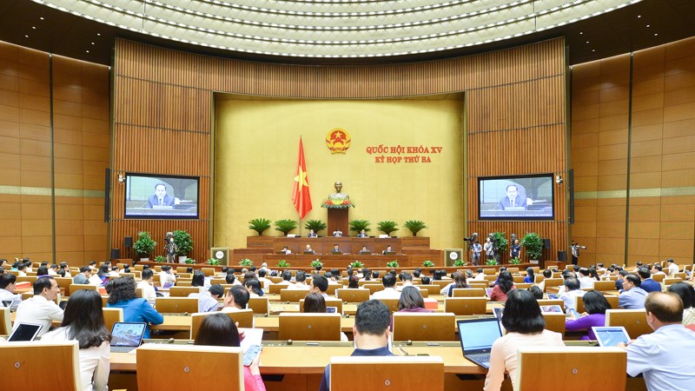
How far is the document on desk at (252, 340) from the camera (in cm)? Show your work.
Edges: (243, 328), (243, 352)
Physical size ~ 14.3 cm
Size in pixels = 352 - 328 = 24 px
Focal length ~ 480 px
Depth = focal length * physical size / size in pixels = 480 * 14.3 / 24 = 286.0 cm
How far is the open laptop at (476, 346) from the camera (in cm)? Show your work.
Edges: (485, 317), (485, 369)
Physical size ~ 31.5 cm
Size in pixels = 369 - 317 = 52 px
Depth = focal length * physical size / size in pixels = 480 * 31.5 / 52 = 290.8 cm
